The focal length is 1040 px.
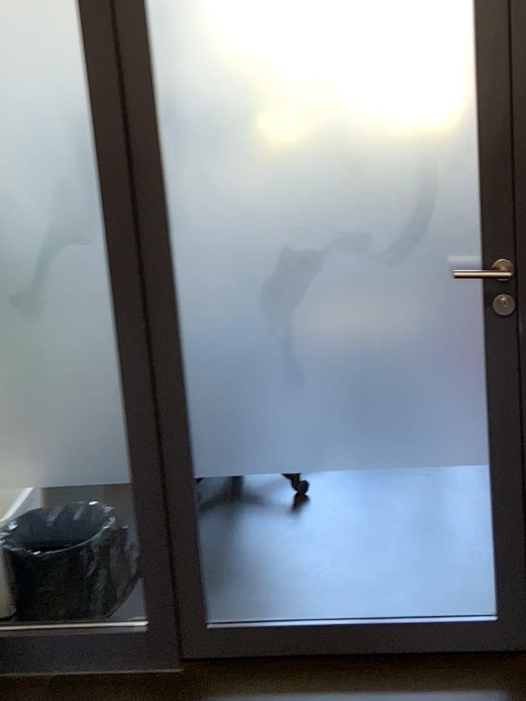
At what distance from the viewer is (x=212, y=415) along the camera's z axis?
268 centimetres

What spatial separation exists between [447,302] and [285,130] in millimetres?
575

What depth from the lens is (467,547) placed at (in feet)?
10.6

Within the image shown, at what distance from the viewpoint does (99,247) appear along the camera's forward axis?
2545mm

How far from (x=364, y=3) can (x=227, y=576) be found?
1.74m

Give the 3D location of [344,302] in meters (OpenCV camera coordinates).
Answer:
(0.20, -0.12, 2.56)

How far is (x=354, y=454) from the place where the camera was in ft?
8.76

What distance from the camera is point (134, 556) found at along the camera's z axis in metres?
2.83

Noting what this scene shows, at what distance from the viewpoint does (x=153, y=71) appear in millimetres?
2421

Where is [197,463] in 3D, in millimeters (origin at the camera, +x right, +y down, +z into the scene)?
(-167, 288, 2726)

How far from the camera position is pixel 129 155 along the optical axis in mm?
2465

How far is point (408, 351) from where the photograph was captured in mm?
2586

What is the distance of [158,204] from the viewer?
252 centimetres

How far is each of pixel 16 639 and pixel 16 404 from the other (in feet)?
2.10

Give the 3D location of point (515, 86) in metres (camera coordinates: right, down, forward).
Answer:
(0.58, -0.60, 2.33)
